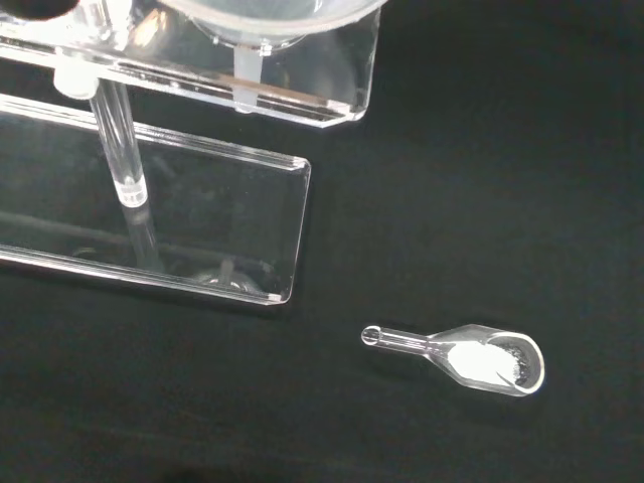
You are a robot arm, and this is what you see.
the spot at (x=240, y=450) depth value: 324 mm
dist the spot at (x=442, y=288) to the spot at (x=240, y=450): 151 mm
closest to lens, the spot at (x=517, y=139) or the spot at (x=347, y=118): the spot at (x=347, y=118)
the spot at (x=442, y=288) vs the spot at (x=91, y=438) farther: the spot at (x=442, y=288)
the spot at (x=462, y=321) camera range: 372 mm
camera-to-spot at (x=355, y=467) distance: 331 mm
